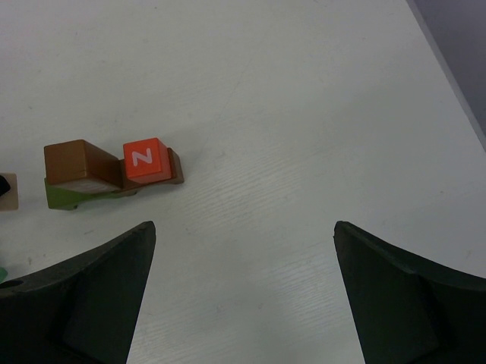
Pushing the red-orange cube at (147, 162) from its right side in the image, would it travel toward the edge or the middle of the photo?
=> the edge
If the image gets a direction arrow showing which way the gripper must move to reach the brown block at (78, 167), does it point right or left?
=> left
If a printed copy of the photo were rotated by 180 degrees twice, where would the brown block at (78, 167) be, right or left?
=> left
